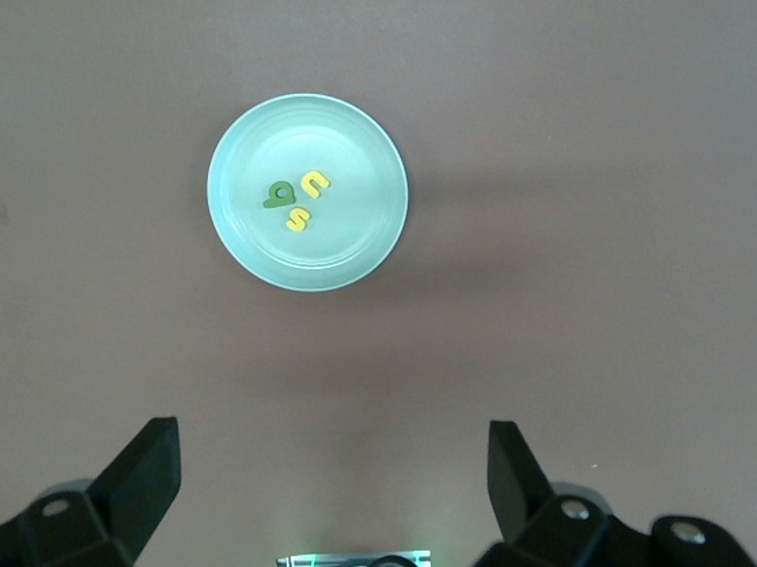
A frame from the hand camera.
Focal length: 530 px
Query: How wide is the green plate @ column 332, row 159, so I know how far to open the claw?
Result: 198mm.
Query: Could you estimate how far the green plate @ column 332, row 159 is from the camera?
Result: 525mm.
